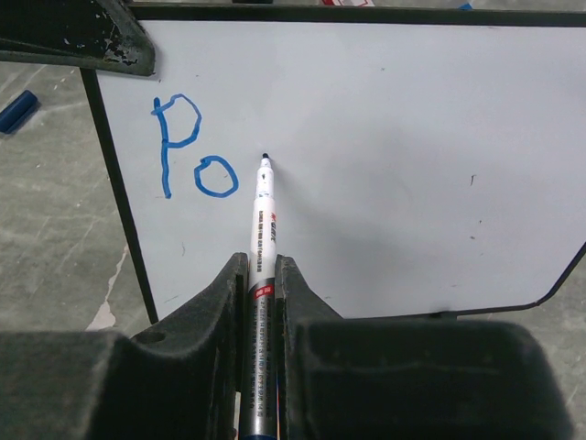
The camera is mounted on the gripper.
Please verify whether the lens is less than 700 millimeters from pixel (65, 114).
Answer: yes
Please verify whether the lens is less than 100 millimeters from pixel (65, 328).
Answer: no
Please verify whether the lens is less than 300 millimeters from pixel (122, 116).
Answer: yes
